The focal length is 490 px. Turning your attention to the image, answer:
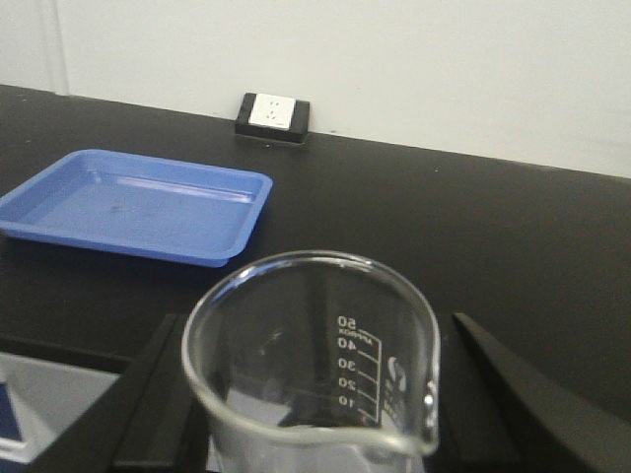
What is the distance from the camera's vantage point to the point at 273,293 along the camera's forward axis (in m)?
0.128

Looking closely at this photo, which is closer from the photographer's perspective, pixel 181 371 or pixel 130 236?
pixel 181 371

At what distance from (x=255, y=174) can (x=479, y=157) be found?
533 millimetres

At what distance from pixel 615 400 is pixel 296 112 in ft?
2.561

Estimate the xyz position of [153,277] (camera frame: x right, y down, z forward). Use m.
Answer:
(-0.193, 0.067, 0.581)

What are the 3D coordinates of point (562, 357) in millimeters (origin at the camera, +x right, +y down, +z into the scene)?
(269, 149, 538)

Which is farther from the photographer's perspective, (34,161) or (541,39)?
(541,39)

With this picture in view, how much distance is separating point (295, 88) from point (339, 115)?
0.377ft

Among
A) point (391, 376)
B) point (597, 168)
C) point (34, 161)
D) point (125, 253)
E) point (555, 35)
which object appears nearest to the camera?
point (391, 376)

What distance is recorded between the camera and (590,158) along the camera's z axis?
105.9 centimetres

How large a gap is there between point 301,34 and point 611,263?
712 mm

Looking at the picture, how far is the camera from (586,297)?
64.2cm

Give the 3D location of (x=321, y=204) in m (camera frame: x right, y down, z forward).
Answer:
(0.010, -0.027, 0.796)

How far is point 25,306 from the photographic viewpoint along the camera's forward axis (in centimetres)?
51.5

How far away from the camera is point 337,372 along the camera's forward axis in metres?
0.131

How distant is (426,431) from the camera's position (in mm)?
86

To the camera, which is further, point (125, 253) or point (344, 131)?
point (344, 131)

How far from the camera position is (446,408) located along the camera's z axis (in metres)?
0.087

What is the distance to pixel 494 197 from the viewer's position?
2.921 feet

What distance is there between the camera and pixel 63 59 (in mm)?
1116

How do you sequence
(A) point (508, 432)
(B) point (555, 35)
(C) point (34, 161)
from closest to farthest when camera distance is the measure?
1. (A) point (508, 432)
2. (C) point (34, 161)
3. (B) point (555, 35)

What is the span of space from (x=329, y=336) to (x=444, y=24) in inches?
38.42

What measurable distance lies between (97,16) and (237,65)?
316mm
